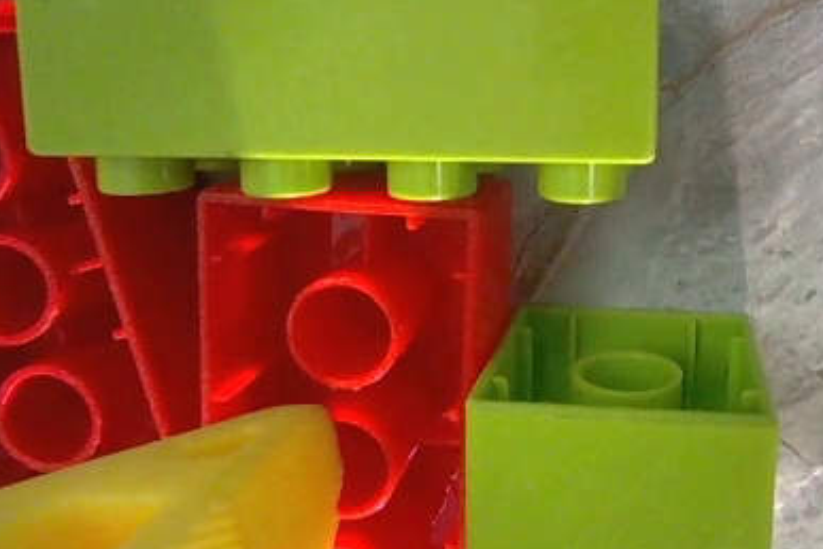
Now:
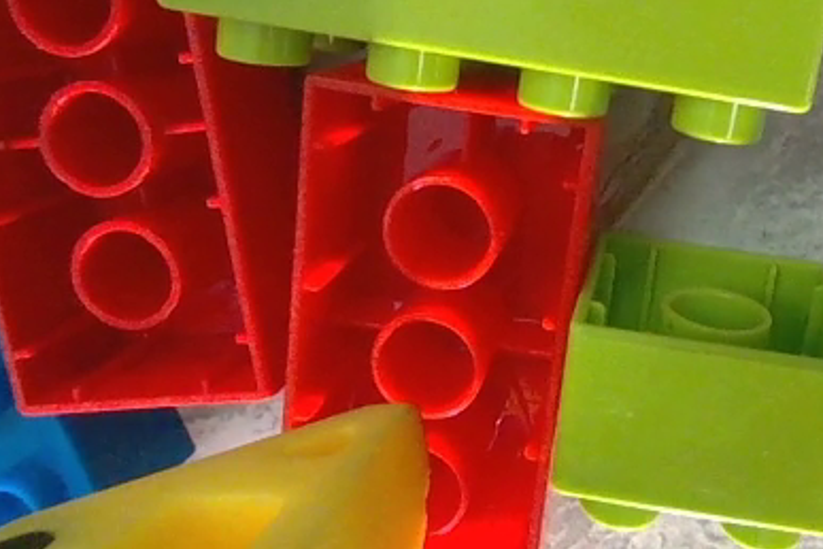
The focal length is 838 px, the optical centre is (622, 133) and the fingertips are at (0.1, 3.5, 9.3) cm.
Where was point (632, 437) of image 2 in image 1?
[539, 510]
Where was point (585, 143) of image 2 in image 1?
[469, 223]
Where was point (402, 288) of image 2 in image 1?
[317, 392]
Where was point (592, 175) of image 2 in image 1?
[479, 254]
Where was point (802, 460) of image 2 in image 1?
[712, 518]
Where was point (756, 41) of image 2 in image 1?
[594, 102]
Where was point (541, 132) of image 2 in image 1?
[432, 218]
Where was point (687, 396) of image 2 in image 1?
[588, 462]
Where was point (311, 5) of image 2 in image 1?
[174, 132]
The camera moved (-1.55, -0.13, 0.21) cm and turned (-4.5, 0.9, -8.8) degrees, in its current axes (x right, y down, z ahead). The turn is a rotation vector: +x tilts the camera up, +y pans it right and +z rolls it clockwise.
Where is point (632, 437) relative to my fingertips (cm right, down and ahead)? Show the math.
In image 1: (539, 510)
Lens distortion: small
Corrected for the turn = (539, 510) rotated by (4.5, -0.9, 8.8) degrees = (478, 417)
Parallax in x = 478 - 632 = -154 px
Pixels from centre = 478 - 622 = -144 px
Depth = (focal length * move right - pixels from centre * move ahead) / parallax = (838 * (-1.55) - (-144) * 0.21) / (-154) = (-1298.9 - (-30.24)) / (-154) = -1268.66 / (-154) = 8.2 cm
Right of the camera = (x - centre x) * depth / focal length = (632 - 622) * 8.2 / 838 = 0.1 cm
Down from the camera = (y - centre y) * depth / focal length = (437 - 133) * 8.2 / 838 = 3.0 cm
Offset = (right, down, depth) - fingertips = (0.1, 3.0, 8.2) - (0.1, 3.5, 9.3) = (0.0, -0.5, -1.1) cm
Between the fingers? yes
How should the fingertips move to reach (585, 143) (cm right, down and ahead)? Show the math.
In image 1: (469, 223)
Lens distortion: small
Corrected for the turn = (469, 223) rotated by (4.5, -0.9, 8.8) degrees = (449, 132)
Parallax in x = 449 - 585 = -136 px
Pixels from centre = 449 - 622 = -173 px
Depth = (focal length * move right - pixels from centre * move ahead) / parallax = (838 * (-1.55) - (-173) * 0.21) / (-136) = (-1298.9 - (-36.33)) / (-136) = -1262.57 / (-136) = 9.3 cm
Right of the camera = (x - centre x) * depth / focal length = (585 - 622) * 9.3 / 838 = -0.4 cm
Down from the camera = (y - centre y) * depth / focal length = (143 - 133) * 9.3 / 838 = 0.1 cm
Offset = (right, down, depth) - fingertips = (-0.4, 0.1, 9.3) - (0.1, 3.5, 9.3) = (-0.5, -3.4, 0.0) cm
Between the fingers? no
